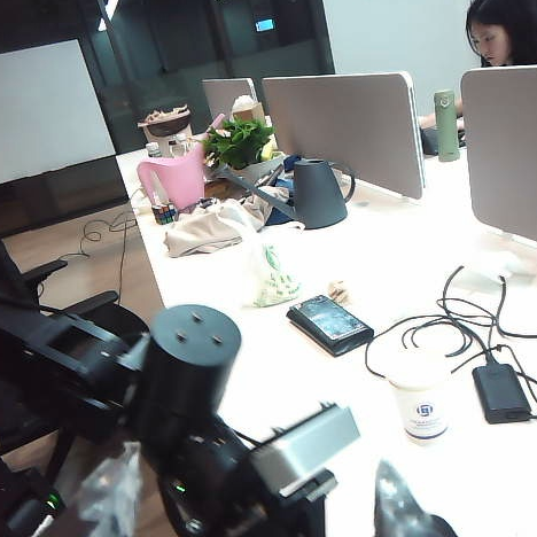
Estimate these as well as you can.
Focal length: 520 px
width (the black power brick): 5.2 cm
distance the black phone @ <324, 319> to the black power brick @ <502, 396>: 33.9 cm
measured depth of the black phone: 89.9 cm
